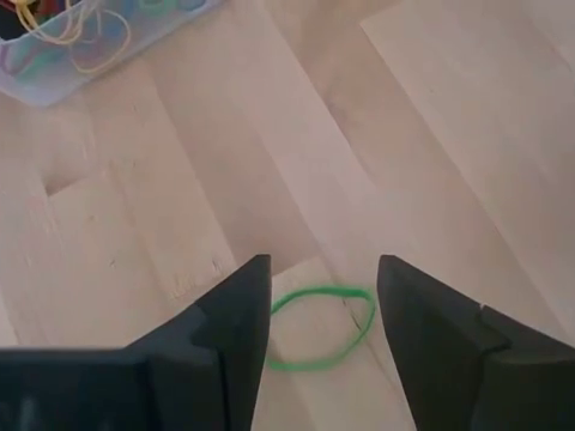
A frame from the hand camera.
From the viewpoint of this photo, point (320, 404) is 20 centimeters away.
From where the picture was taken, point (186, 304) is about 23 centimeters away.
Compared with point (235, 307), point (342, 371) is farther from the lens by 13 centimeters.
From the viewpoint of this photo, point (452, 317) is 7 centimeters away.
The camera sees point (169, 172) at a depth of 25 centimeters.
